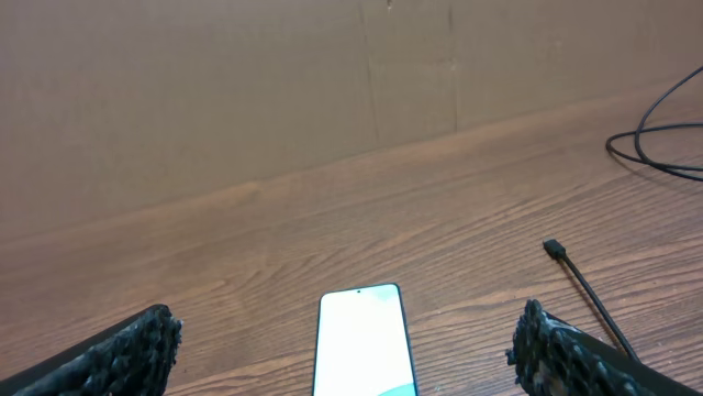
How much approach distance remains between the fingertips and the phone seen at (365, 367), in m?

Roughly 0.109 meters.

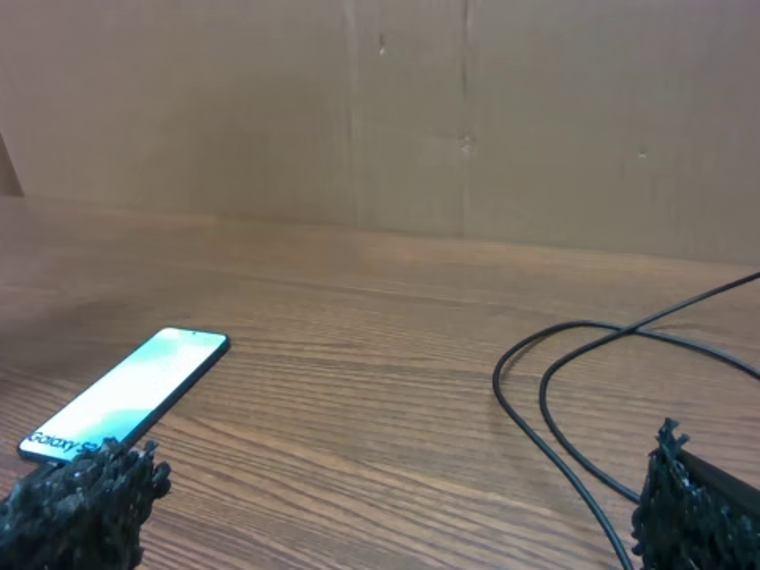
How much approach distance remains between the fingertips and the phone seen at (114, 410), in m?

Roughly 0.232 meters.

